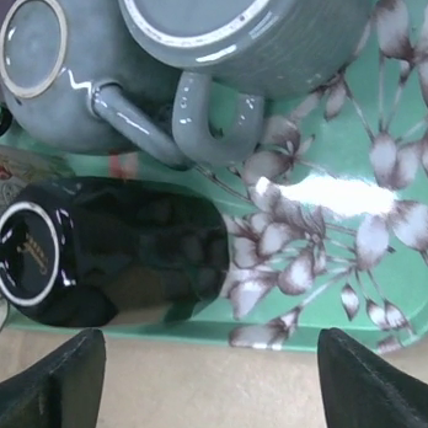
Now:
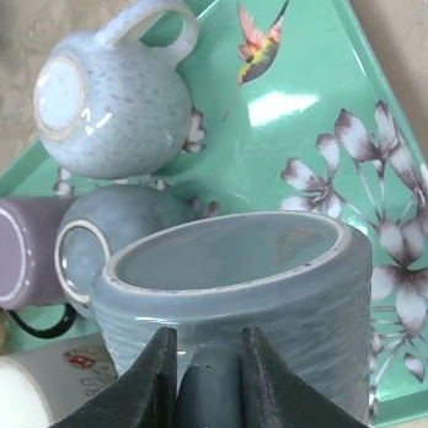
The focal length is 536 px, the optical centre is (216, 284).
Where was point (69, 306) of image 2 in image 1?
[5, 110]
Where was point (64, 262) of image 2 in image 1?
[10, 40]
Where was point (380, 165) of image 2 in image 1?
[407, 68]
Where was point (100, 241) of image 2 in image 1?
[59, 25]
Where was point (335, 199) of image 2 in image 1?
[341, 90]
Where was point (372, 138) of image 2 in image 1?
[410, 33]
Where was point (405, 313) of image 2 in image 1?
[364, 241]
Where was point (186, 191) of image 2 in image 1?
hidden
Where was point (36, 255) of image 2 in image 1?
out of view
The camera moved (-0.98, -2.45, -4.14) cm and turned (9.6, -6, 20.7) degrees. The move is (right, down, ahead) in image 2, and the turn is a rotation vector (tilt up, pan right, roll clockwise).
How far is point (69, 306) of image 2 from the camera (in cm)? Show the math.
In image 1: (5, 110)
Lens distortion: small
With the camera's turn undone = (5, 110) rotated by (-9.6, 6, -20.7) degrees = (42, 277)
Disparity in y = 277 - 306 = -29 px
Pixels from centre = 277 - 284 = -7 px
Depth = (focal length * move down - pixels from centre * move ahead) / disparity = (536 * (-2.45) - (-7) * (-4.14)) / (-29) = (-1313.2 - 28.98) / (-29) = -1342.18 / (-29) = 46.3 cm
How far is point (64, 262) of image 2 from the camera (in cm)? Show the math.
In image 1: (10, 40)
Lens distortion: small
With the camera's turn undone = (10, 40) rotated by (-9.6, 6, -20.7) degrees = (28, 217)
Disparity in y = 217 - 262 = -45 px
Pixels from centre = 217 - 284 = -67 px
Depth = (focal length * move down - pixels from centre * move ahead) / disparity = (536 * (-2.45) - (-67) * (-4.14)) / (-45) = (-1313.2 - 277.38) / (-45) = -1590.58 / (-45) = 35.3 cm
